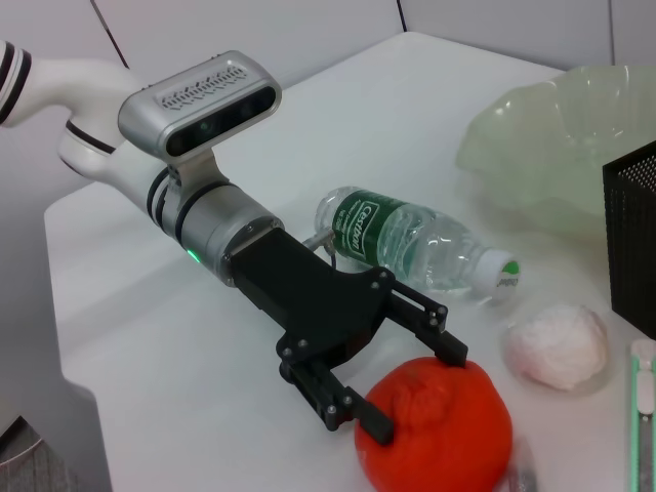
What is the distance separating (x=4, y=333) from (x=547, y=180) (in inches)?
31.25

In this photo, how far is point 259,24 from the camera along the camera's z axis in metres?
0.897

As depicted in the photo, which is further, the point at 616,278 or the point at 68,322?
the point at 68,322

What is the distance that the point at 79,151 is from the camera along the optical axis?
448 mm

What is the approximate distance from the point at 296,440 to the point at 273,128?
0.518 m

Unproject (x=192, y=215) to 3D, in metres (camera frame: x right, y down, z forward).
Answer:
(-0.094, -0.021, 0.408)

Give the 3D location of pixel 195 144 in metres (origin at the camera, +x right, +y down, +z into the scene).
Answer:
(-0.080, -0.059, 0.355)

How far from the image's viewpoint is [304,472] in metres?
0.382

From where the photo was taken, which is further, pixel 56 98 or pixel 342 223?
pixel 342 223

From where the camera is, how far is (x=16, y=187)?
847 mm

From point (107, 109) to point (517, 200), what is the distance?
32.8 centimetres

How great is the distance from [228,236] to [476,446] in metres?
0.192

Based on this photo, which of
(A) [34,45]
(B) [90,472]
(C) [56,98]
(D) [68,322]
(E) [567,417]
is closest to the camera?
(E) [567,417]

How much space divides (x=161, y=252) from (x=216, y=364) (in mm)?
210

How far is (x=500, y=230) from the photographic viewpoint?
511mm

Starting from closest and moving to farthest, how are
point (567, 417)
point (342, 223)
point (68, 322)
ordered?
point (567, 417)
point (342, 223)
point (68, 322)

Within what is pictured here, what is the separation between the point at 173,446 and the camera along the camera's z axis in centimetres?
43.2

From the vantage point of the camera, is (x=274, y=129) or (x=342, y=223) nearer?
(x=342, y=223)

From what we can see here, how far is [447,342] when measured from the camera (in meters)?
0.347

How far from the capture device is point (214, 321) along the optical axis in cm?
53.2

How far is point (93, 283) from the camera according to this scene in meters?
0.646

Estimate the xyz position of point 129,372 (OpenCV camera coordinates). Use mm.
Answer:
(-168, 103, 511)

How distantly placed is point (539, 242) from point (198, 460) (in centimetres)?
29.7
